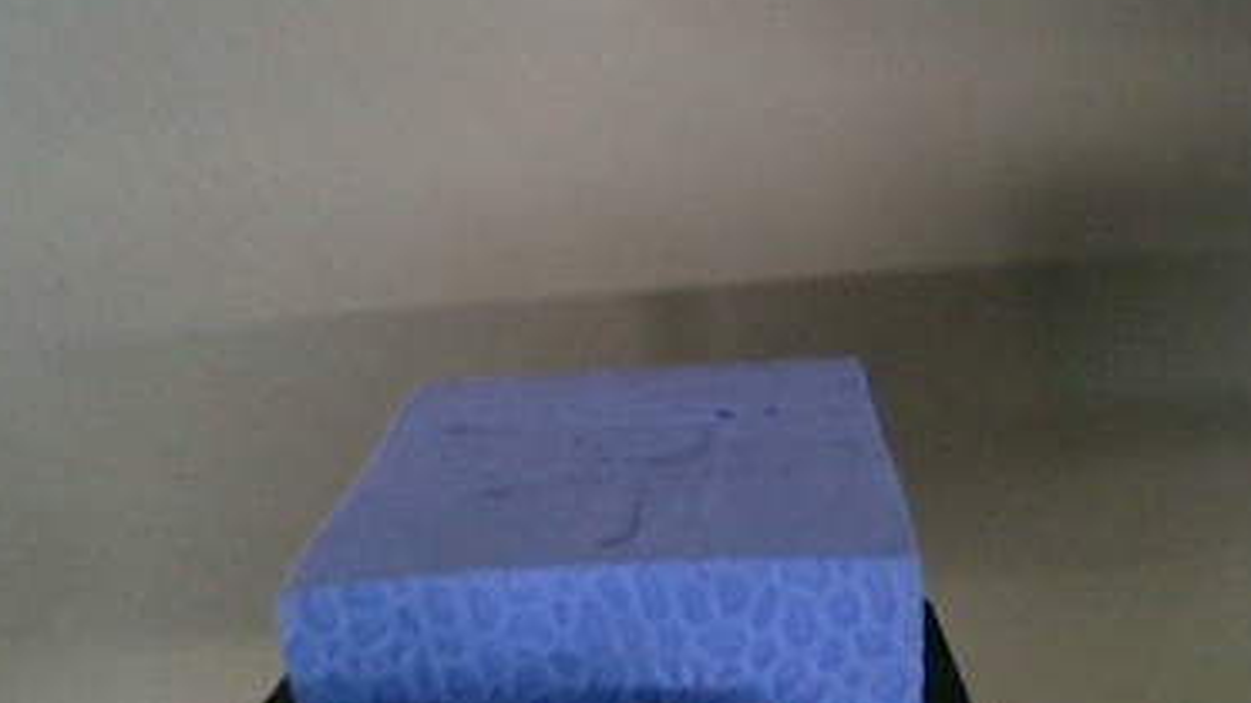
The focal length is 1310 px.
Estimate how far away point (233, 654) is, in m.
0.248
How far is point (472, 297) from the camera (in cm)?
22.8
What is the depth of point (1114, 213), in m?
0.229
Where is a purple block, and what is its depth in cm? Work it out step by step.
Position in the image: (600, 623)
Endpoints: (295, 685), (920, 674)
Apparent size = √((920 - 295)² + (685 - 674)²) = 625 px
Physical size ≈ 5.8 cm
Depth = focal length × physical size / apparent size = 1310 × 5.8 / 625 = 12.2 cm
